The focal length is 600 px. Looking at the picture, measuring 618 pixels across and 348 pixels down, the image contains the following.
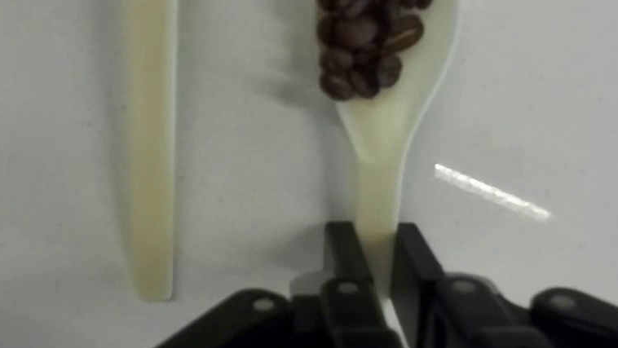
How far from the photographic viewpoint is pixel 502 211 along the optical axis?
0.18 meters

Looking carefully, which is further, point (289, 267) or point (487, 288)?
point (289, 267)

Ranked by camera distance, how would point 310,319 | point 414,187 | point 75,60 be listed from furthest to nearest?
1. point 414,187
2. point 75,60
3. point 310,319

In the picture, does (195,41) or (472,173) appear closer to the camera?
(195,41)

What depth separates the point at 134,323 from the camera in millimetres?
173

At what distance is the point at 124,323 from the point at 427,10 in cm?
12.1

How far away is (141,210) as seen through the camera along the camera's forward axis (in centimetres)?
15.8

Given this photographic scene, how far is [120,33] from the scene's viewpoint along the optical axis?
14.6 centimetres

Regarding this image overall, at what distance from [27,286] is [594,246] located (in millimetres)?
168

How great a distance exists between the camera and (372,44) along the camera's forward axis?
0.483 feet

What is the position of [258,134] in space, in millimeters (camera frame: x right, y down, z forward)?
(-14, -11, 161)

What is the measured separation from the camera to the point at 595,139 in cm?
17.7

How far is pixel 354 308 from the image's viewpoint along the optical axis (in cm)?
12.1

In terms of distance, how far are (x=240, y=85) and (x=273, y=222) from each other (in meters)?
0.04

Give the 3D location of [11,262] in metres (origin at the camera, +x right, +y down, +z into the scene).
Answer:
(-0.083, 0.025, 0.160)

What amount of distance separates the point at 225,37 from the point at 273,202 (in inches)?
1.85

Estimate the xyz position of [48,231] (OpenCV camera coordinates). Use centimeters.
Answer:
(-7.1, 1.6, 15.9)

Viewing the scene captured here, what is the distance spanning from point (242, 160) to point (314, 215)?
27 millimetres

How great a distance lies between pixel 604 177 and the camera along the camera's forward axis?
0.595ft

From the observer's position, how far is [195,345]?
0.345 ft

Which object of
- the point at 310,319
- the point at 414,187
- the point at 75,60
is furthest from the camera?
the point at 414,187

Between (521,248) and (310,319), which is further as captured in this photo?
(521,248)

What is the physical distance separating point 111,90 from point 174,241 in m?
0.04
